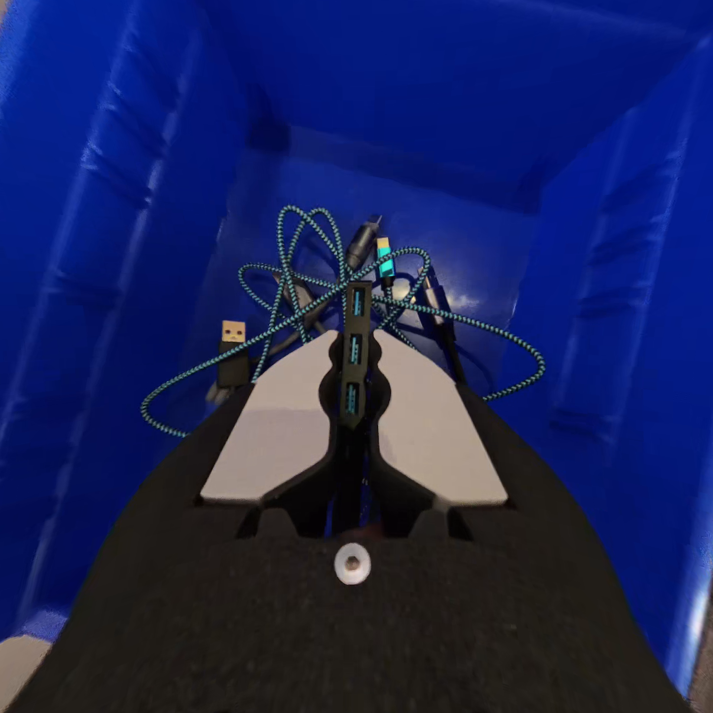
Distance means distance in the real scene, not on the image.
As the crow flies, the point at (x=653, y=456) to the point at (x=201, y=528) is 11.8 cm.
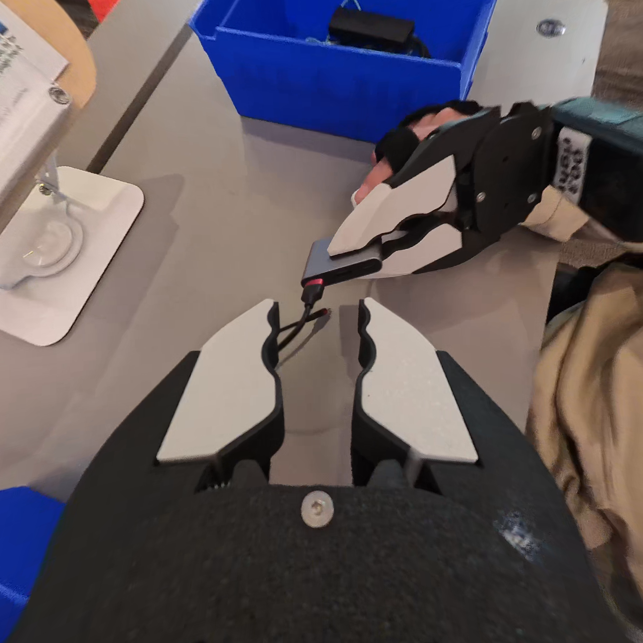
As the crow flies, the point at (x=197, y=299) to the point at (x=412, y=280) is 24.2 cm.
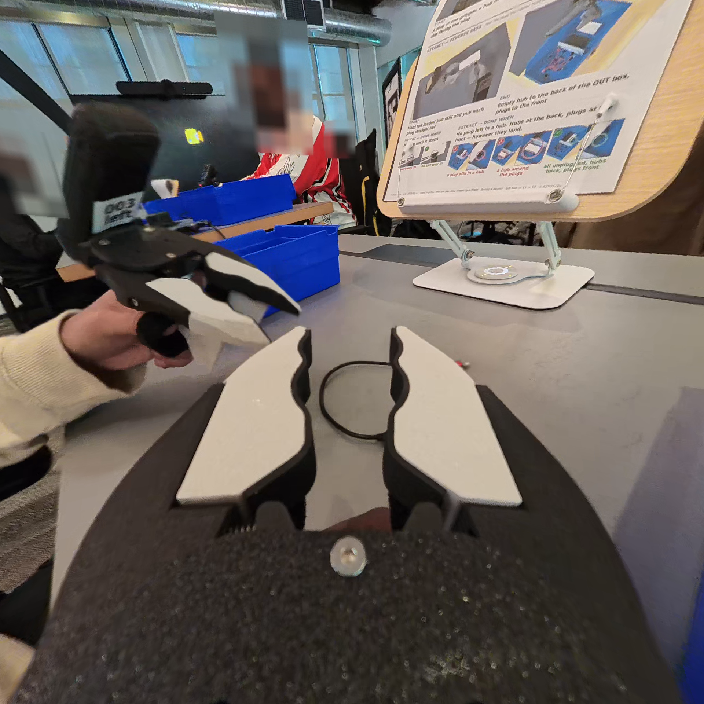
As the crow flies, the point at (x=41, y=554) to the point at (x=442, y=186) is 157.3 cm.
